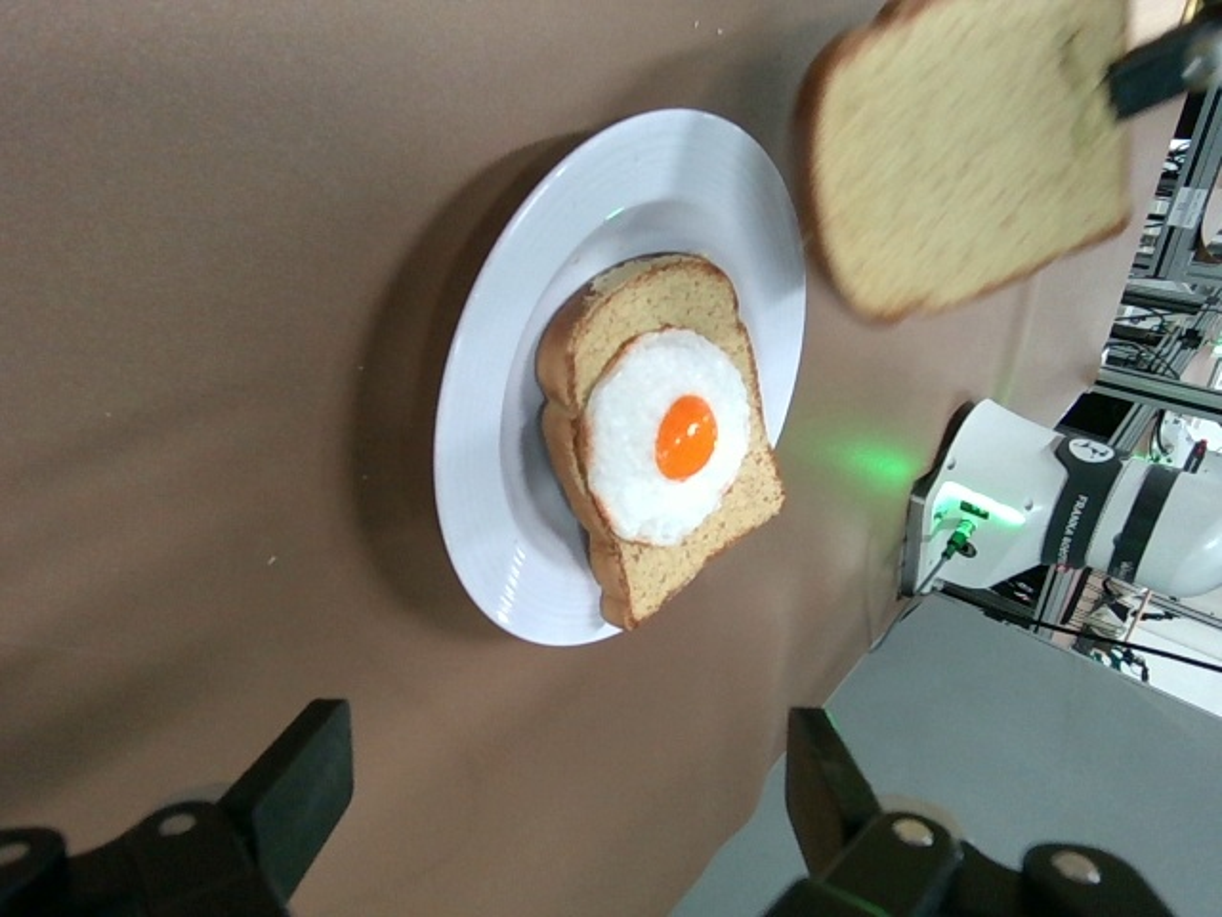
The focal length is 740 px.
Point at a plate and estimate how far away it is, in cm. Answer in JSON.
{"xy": [676, 180], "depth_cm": 27.0}
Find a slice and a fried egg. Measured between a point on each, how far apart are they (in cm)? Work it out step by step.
Slice: pixel (659, 291), depth ≈ 29.6 cm
Fried egg: pixel (669, 409), depth ≈ 29.8 cm
Offset in the image plane ≈ 4.7 cm
Depth offset = 29.8 - 29.6 = 0.2 cm
Distance = √(offset in the image plane² + depth offset²) = √(4.7² + 0.2²) = 4.7 cm
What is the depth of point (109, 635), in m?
0.21
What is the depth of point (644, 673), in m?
0.44
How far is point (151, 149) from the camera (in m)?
0.18
